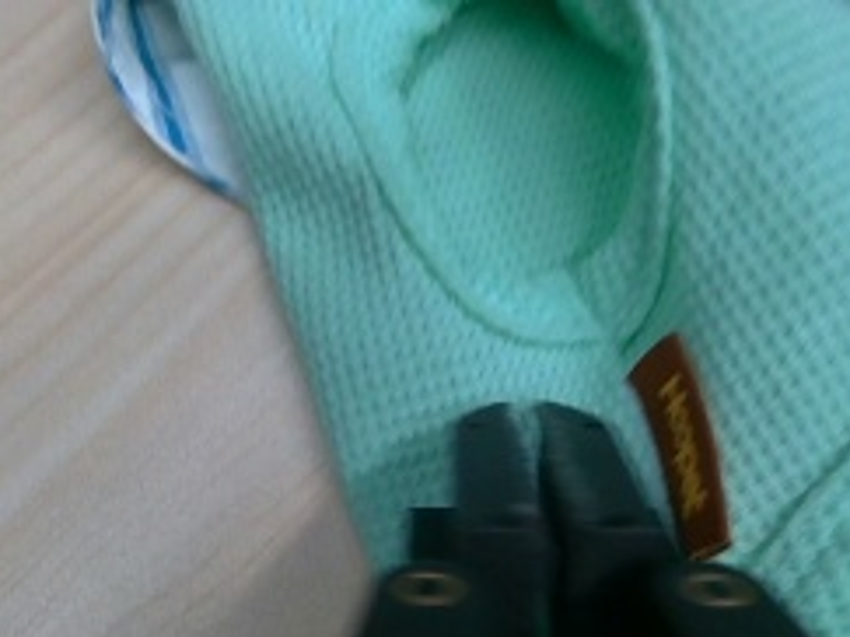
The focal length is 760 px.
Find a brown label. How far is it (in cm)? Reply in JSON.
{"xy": [683, 449], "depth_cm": 9.7}
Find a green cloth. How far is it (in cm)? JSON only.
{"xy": [799, 264], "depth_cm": 9.7}
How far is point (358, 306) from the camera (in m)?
0.10
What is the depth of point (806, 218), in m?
0.10
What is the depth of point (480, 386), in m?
0.10
